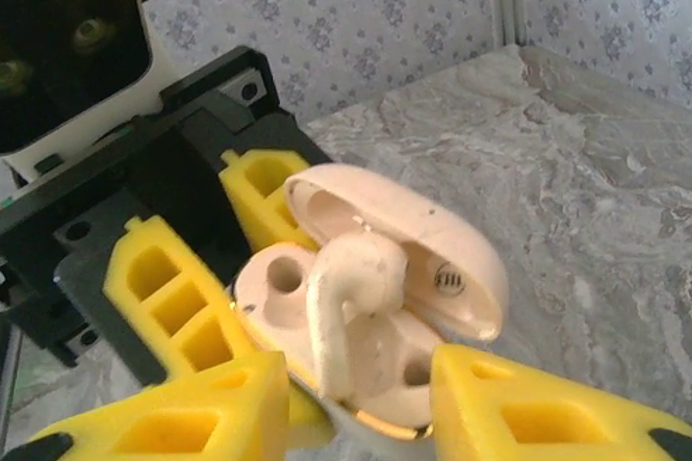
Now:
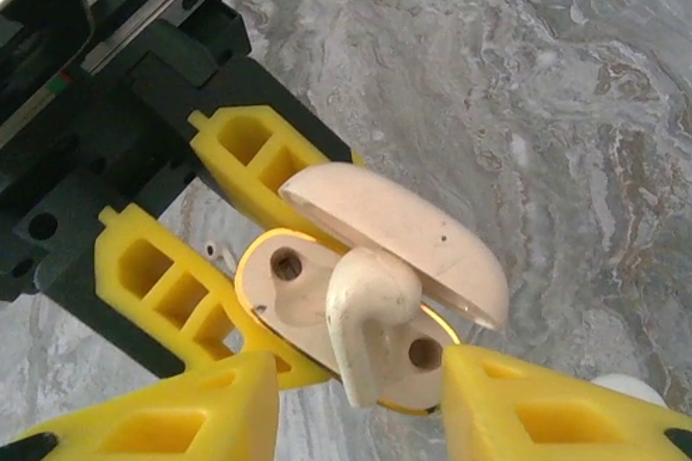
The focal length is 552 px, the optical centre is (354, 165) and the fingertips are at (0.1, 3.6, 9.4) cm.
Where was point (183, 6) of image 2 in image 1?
[242, 94]
